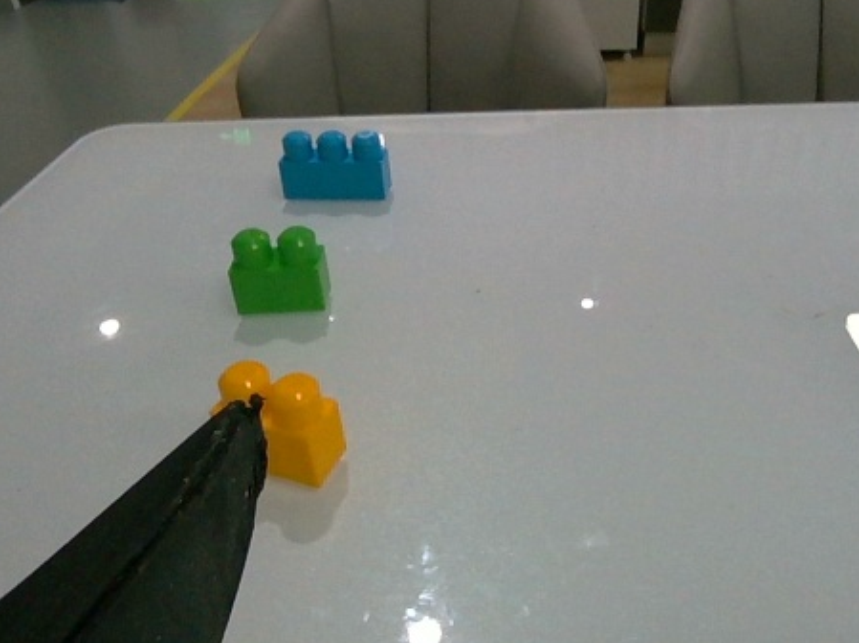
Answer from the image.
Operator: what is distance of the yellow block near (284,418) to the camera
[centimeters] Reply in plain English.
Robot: 39.9 cm or so.
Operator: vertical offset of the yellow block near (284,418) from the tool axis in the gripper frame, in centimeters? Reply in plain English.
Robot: I'd say 21.6 cm down.
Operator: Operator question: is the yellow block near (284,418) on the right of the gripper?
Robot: Nope
